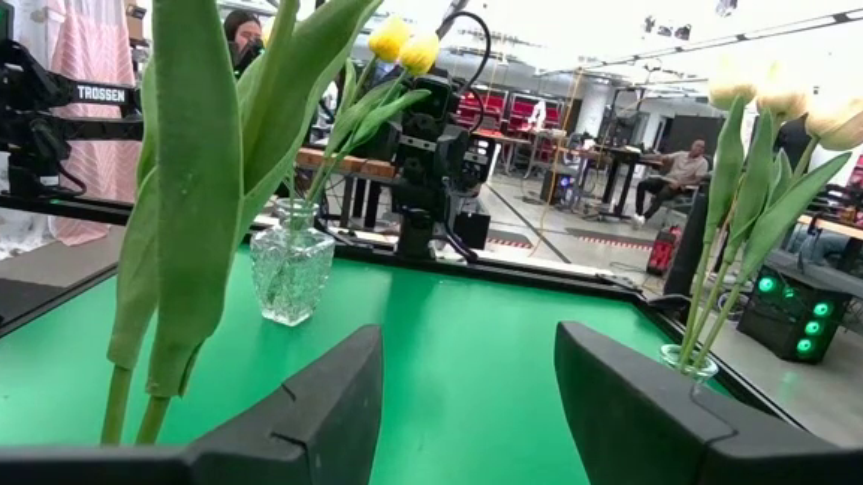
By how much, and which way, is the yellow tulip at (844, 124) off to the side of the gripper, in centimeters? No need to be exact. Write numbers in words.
right by twenty-eight centimetres
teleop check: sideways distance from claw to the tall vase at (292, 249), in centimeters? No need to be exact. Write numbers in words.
left by fourteen centimetres
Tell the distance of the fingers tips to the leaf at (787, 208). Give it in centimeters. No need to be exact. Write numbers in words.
thirty-two centimetres
